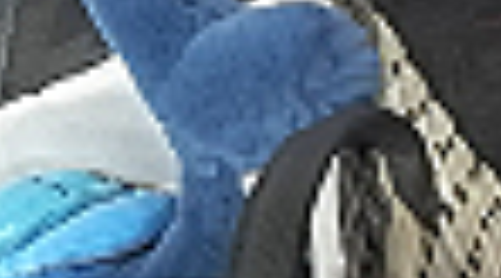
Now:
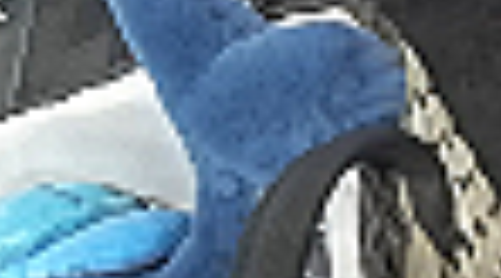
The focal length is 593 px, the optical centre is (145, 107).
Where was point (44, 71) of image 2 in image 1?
[27, 70]
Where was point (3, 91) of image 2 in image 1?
out of view
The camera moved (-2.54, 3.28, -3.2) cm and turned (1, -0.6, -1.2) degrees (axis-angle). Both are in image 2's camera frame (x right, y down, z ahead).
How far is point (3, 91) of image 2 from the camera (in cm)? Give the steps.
Same point in image 1: out of view, so can't triangulate
Depth by eye ≈ 212.3 cm
